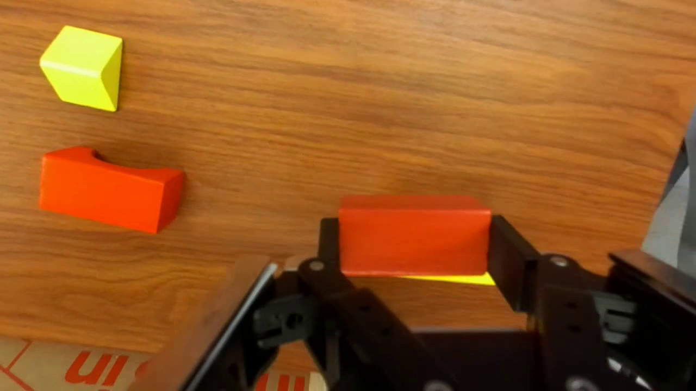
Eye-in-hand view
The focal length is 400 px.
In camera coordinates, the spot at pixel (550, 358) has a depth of 82 millimeters.
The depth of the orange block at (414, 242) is 160 millimeters.
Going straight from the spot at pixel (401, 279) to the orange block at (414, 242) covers 99 millimeters.
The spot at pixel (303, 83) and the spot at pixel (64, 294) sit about 199 millimeters from each other.
